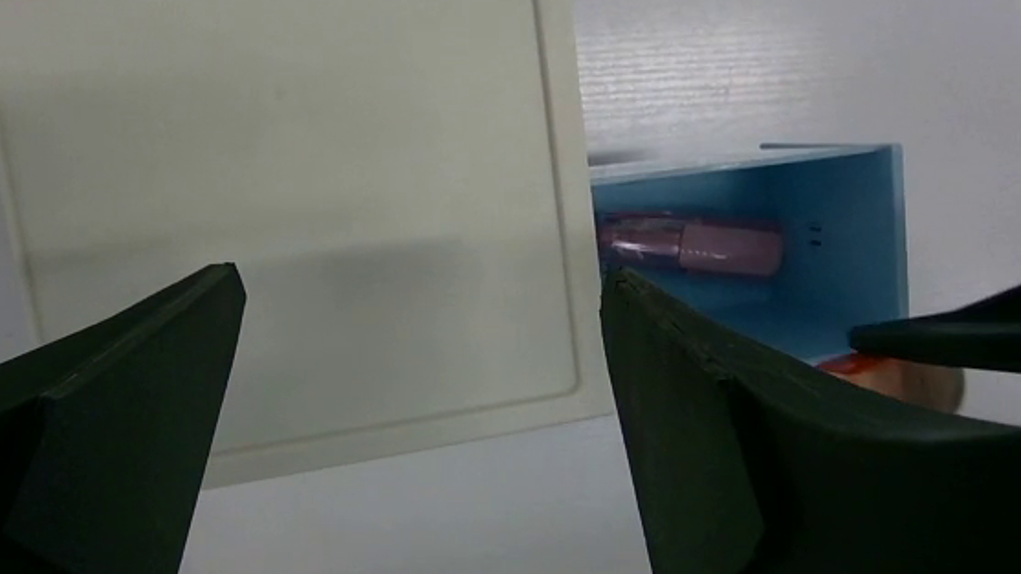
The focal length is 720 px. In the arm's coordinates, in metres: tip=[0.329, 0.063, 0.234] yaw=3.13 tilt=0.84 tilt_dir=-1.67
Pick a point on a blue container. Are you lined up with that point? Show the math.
Blue container: at (833, 197)
Where the gripper would land, going straight down: (399, 247)
Gap right in the image ≈ 0.168 m
Gap up in the image ≈ 0.013 m
Image right, in the arm's axes = (cos(yaw), sin(yaw)) = (cos(3.13), sin(3.13)) = (-1.000, 0.012)
Image up, in the arm's axes = (-sin(yaw), cos(yaw)) = (-0.012, -1.000)
Move = gap right · image right + gap up · image up = 0.168 · (-1.000, 0.012) + 0.013 · (-0.012, -1.000) = (-0.168, -0.011) m
Target = tip + move = (0.329, 0.063) + (-0.168, -0.011) = (0.161, 0.052) m
Distance to move = √((-0.168)² + (-0.011)²) = 0.168 m
Lined up (within 0.02 m)? 0.168 ≥ 0.02, so no
